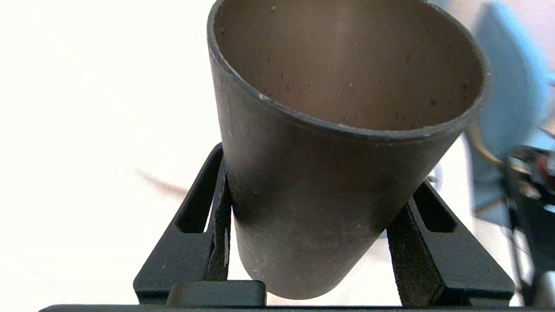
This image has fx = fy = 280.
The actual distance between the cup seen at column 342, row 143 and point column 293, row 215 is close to 4.2 cm.
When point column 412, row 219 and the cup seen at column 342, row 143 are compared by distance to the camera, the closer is the cup seen at column 342, row 143.
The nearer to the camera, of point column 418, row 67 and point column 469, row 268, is point column 469, row 268.
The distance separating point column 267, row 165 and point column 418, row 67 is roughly 8.4 cm.
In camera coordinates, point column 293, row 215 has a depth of 10.3 cm.
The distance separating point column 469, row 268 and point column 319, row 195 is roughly 5.7 cm.
